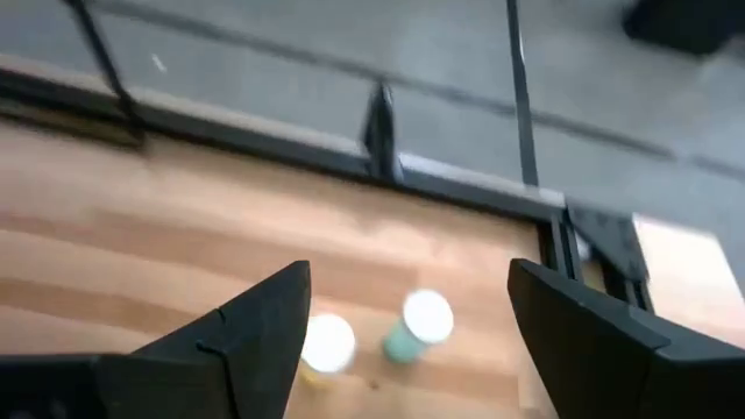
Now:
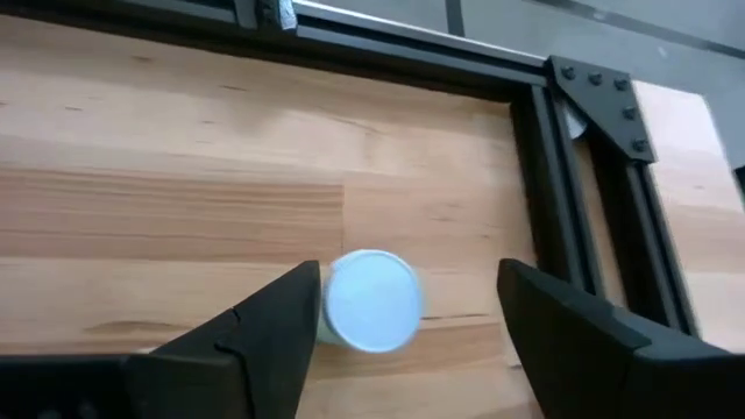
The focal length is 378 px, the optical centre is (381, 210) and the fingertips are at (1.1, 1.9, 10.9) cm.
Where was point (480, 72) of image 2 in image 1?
[515, 210]
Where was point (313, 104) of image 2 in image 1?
[406, 221]
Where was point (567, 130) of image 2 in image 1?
[577, 253]
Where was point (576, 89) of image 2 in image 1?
[585, 224]
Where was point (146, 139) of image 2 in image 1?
[308, 229]
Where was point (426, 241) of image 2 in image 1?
[466, 311]
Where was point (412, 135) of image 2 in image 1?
[467, 246]
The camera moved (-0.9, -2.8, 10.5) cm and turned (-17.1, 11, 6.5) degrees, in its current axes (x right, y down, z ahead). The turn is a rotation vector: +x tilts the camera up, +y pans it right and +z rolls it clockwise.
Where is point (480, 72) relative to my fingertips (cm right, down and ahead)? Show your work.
Same point in image 1: (515, 210)
Lens distortion: small
With the camera's turn undone = (515, 210) rotated by (17.1, -11, -6.5) degrees = (435, 85)
Parallax in x = 435 − 480 = -45 px
Pixels from centre = 435 − 381 = 54 px
Depth = (focal length × move right − pixels from centre × move ahead) ÷ parallax = (378 × (-0.9) − 54 × 10.5) ÷ (-45) = (-340.2 − 567) ÷ (-45) = -907.2 ÷ (-45) = 20.2 cm
Right of the camera = (x − centre x) × depth ÷ focal length = (480 − 381) × 20.2 ÷ 378 = 5.3 cm
Down from the camera = (y − centre y) × depth ÷ focal length = (72 − 210) × 20.2 ÷ 378 = -7.4 cm
Offset = (right, down, depth) − fingertips = (5.3, -7.4, 20.2) − (1.1, 1.9, 10.9) = (4.2, -9.3, 9.3) cm
Between the fingers? no
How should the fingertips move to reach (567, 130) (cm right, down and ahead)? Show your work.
Same point in image 1: (577, 253)
Lens distortion: small
With the camera's turn undone = (577, 253) rotated by (17.1, -11, -6.5) degrees = (492, 123)
Parallax in x = 492 − 567 = -75 px
Pixels from centre = 492 − 381 = 111 px
Depth = (focal length × move right − pixels from centre × move ahead) ÷ parallax = (378 × (-0.9) − 111 × 10.5) ÷ (-75) = (-340.2 − 1165.5) ÷ (-75) = -1505.7 ÷ (-75) = 20.1 cm
Right of the camera = (x − centre x) × depth ÷ focal length = (567 − 381) × 20.1 ÷ 378 = 9.9 cm
Down from the camera = (y − centre y) × depth ÷ focal length = (130 − 210) × 20.1 ÷ 378 = -4.3 cm
Offset = (right, down, depth) − fingertips = (9.9, -4.3, 20.1) − (1.1, 1.9, 10.9) = (8.8, -6.2, 9.2) cm
Between the fingers? no
